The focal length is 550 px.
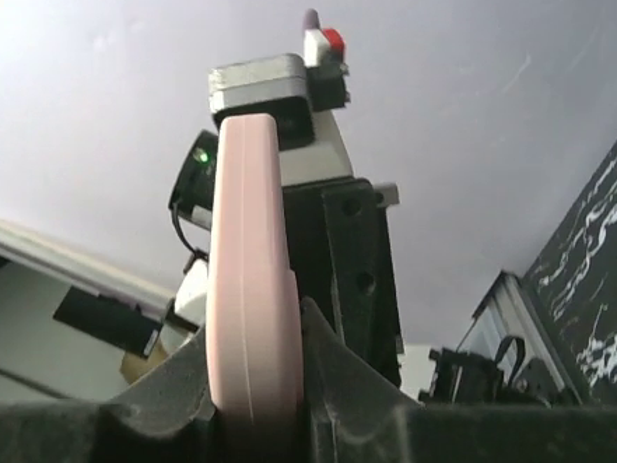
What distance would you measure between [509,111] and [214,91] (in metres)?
0.644

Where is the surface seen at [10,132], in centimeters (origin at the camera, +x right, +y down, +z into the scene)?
(-49.2, -16.4, 87.3)

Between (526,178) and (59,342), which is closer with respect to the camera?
(526,178)

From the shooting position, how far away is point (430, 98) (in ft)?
2.565

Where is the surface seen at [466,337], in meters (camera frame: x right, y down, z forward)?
(0.260, 0.176, 0.922)

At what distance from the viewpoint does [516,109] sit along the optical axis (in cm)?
77.4

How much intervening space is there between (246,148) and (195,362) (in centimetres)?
4.2

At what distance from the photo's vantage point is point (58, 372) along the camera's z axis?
3.191 metres

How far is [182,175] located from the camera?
0.332 m

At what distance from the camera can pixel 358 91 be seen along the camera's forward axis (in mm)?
789

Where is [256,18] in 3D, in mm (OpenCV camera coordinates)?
(-73, -297, 764)

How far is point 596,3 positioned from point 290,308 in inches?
30.98

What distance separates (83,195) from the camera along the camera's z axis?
2.963ft

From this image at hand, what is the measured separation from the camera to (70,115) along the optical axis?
2.790ft

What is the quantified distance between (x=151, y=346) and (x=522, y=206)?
29.10 inches

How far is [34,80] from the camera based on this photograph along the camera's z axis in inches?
32.85

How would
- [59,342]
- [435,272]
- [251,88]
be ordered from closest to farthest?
1. [251,88]
2. [435,272]
3. [59,342]

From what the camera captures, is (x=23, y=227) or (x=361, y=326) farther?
(x=23, y=227)

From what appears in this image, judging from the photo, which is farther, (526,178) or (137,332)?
(137,332)

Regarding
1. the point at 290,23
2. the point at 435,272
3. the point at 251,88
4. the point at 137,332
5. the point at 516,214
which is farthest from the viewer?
the point at 137,332

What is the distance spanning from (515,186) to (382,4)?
1.054 ft

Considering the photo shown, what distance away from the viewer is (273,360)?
0.259 ft

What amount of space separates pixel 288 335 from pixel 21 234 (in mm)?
996
